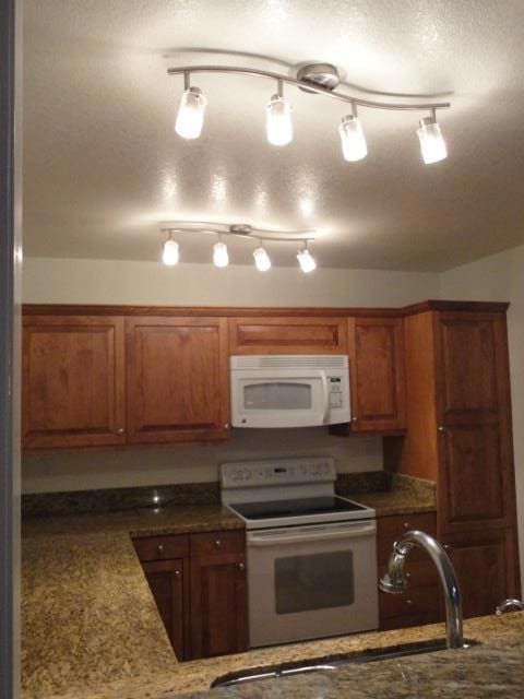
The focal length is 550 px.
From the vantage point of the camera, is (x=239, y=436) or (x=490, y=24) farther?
(x=239, y=436)

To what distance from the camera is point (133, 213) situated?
8.21 ft

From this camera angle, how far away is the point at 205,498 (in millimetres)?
3449

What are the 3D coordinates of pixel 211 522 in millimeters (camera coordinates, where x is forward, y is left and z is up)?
(2945, 272, -925)

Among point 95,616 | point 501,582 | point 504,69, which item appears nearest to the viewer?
point 504,69

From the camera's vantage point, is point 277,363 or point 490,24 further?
point 277,363

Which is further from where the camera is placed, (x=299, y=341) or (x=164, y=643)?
(x=299, y=341)

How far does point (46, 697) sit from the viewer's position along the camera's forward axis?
3.85 ft

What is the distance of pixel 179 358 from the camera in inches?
126

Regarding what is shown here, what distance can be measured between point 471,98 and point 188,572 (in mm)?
2495

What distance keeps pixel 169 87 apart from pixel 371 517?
2.50 meters

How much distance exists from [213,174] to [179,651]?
2324 mm

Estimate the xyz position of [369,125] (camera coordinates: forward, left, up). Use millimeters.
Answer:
(1724, -337, 702)

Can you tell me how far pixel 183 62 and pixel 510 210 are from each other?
72.9 inches

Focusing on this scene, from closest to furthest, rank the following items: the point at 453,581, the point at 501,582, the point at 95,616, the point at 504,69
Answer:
the point at 453,581 < the point at 504,69 < the point at 95,616 < the point at 501,582

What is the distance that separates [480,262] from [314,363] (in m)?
1.32

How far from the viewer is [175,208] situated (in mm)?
2451

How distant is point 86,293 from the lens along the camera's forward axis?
3350 millimetres

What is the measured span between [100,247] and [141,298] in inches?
18.2

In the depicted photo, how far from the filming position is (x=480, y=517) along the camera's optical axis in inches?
127

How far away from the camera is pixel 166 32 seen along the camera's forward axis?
4.05 ft

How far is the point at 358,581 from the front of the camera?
10.1ft

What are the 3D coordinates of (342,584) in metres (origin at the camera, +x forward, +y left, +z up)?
(3.07, -0.45, -1.31)
